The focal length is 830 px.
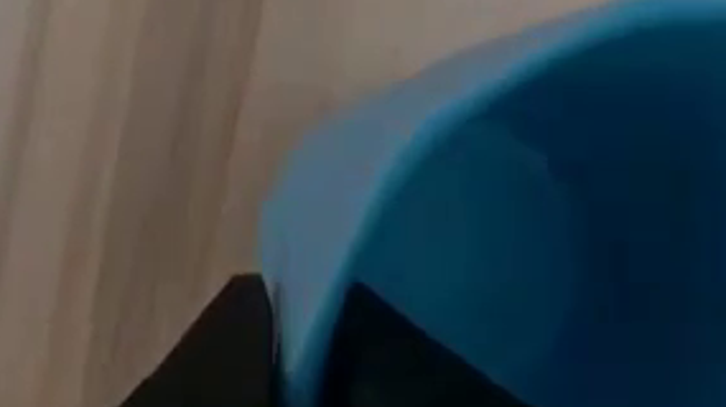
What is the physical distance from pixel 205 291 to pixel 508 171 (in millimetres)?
73

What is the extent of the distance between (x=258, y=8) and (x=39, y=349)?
96 mm

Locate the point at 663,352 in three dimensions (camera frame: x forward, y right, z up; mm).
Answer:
(158, 53, -27)

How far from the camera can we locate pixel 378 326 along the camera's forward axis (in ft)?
0.296

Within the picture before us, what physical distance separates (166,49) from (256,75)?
22 mm

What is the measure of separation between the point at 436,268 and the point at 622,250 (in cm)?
3.5

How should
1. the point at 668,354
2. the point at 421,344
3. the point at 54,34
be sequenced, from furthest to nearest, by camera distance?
1. the point at 54,34
2. the point at 668,354
3. the point at 421,344

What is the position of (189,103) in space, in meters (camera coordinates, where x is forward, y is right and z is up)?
(0.188, -0.040, 0.023)

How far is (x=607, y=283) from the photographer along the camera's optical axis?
17.4 centimetres

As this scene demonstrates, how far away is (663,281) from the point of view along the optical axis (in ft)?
0.521

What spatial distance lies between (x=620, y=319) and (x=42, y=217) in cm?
12.6

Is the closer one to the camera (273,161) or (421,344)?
(421,344)

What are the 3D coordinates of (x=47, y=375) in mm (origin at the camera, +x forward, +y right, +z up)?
(188, -75, -41)

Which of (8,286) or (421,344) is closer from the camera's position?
(421,344)

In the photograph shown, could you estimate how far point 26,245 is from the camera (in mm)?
185

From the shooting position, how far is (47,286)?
7.34 inches

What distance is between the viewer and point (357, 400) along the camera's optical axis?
0.078m

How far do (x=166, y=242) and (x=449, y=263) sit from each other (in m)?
0.065

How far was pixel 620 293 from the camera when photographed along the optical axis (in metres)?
0.171

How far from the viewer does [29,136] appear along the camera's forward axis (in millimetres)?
183

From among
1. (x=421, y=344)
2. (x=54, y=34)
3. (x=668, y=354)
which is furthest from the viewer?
(x=54, y=34)

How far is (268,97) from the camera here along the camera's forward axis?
0.190 metres
